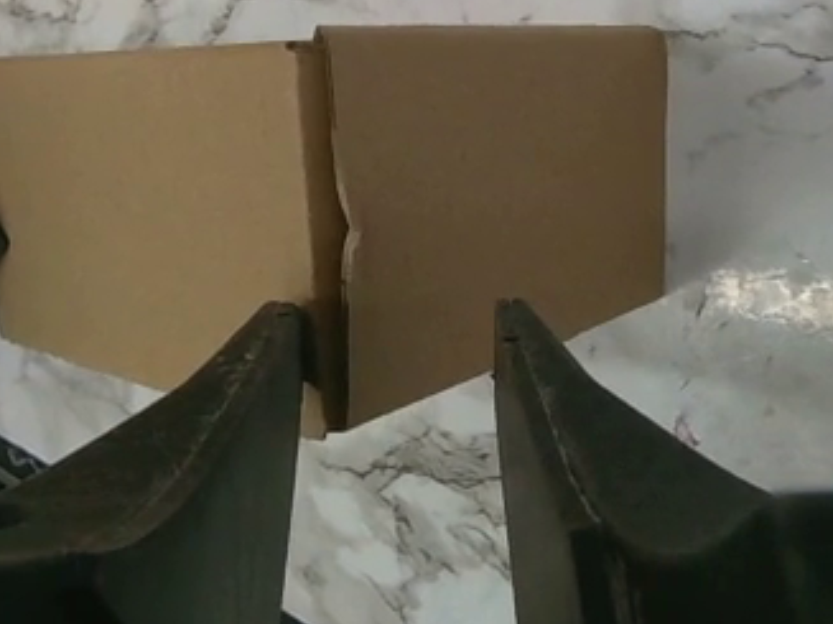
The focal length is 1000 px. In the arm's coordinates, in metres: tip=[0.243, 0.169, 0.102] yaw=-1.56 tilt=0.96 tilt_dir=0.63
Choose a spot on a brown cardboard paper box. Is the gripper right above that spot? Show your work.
Brown cardboard paper box: at (378, 177)
Spot straight below the gripper: (456, 302)
Offset right in the image ≈ -0.005 m
Offset up in the image ≈ 0.021 m
Image right, in the arm's axes = (cos(yaw), sin(yaw)) = (cos(-1.56), sin(-1.56)) = (0.011, -1.000)
Image up, in the arm's axes = (-sin(yaw), cos(yaw)) = (1.000, 0.011)
Move = offset right × image right + offset up × image up = -0.005 × (0.011, -1.000) + 0.021 × (1.000, 0.011) = (0.021, 0.005) m
Goal = tip + move = (0.243, 0.169) + (0.021, 0.005) = (0.264, 0.174) m
Length of the move = √(0.021² + 0.005²) = 0.022 m
Lined up (within 0.02 m)? 0.022 ≥ 0.02, so no
